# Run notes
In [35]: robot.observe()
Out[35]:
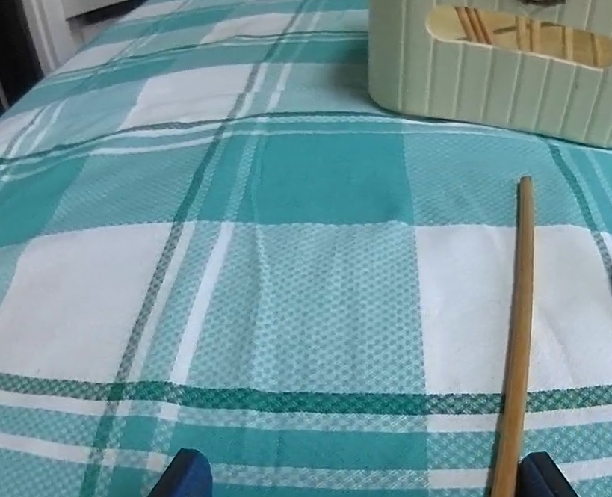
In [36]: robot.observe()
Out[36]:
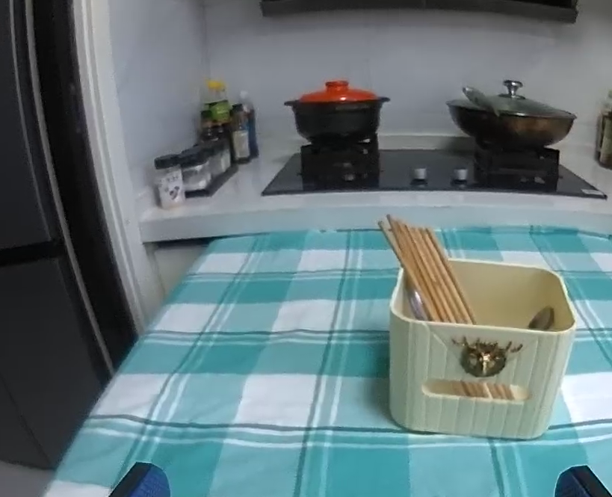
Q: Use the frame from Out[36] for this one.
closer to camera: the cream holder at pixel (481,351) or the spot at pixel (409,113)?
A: cream holder at pixel (481,351)
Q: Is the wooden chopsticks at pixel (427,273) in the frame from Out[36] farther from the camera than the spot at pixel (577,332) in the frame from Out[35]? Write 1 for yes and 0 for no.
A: 1
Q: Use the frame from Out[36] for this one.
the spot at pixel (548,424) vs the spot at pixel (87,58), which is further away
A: spot at pixel (87,58)
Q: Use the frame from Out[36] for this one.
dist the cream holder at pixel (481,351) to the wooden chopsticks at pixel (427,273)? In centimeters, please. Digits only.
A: 12.1
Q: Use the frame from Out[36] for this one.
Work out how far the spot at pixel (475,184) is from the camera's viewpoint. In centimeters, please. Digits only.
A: 92.8
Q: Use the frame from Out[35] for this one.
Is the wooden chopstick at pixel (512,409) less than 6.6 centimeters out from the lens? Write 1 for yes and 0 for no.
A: 0
